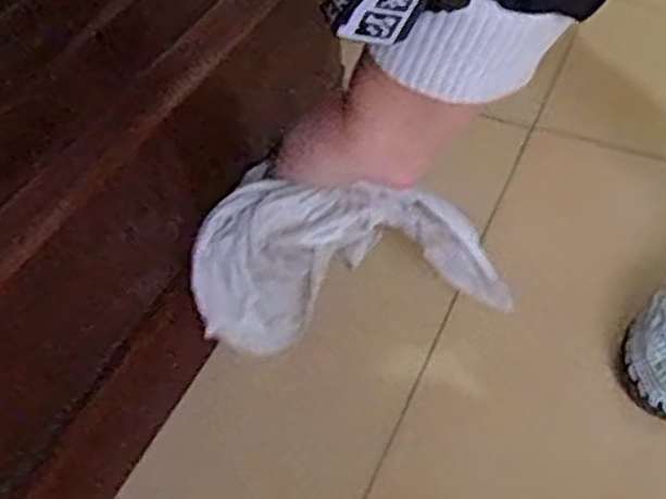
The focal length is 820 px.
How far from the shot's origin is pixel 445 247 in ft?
1.551

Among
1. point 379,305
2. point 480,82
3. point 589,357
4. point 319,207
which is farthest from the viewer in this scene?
point 589,357

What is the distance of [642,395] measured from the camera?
1.584 ft

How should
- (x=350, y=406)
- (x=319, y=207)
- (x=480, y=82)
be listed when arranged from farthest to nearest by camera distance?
1. (x=350, y=406)
2. (x=319, y=207)
3. (x=480, y=82)

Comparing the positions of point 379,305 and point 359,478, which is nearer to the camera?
point 359,478

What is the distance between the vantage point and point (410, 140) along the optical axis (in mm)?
403

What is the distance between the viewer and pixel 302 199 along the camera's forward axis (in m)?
0.435

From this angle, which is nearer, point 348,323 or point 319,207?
point 319,207

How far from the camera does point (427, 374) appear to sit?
1.708ft

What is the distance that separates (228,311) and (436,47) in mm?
193

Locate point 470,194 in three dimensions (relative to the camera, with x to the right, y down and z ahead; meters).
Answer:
(0.109, -0.043, 0.646)

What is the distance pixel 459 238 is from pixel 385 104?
0.108 metres

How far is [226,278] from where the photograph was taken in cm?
44.7

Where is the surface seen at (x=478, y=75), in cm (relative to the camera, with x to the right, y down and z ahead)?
(6.3, -7.6, 35.6)

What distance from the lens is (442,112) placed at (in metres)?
0.392

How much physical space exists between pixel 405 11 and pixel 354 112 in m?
0.107

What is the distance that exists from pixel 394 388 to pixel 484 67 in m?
0.235

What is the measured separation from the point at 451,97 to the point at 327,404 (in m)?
0.229

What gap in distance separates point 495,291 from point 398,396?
0.304 feet

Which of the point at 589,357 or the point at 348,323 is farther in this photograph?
the point at 589,357

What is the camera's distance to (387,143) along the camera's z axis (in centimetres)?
40.7

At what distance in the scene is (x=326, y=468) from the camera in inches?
18.96

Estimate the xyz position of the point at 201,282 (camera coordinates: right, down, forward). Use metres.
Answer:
(-0.073, 0.018, 0.453)
